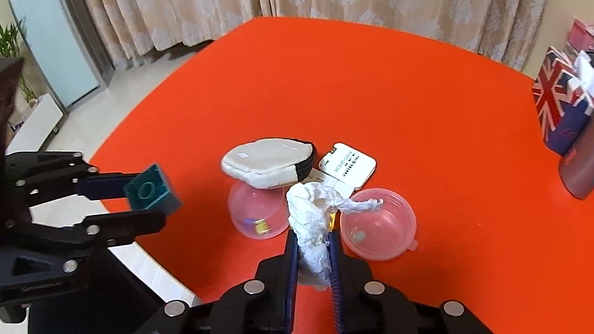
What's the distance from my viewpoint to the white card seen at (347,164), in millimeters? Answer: It's 246 millimeters away.
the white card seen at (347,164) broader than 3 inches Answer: Nope
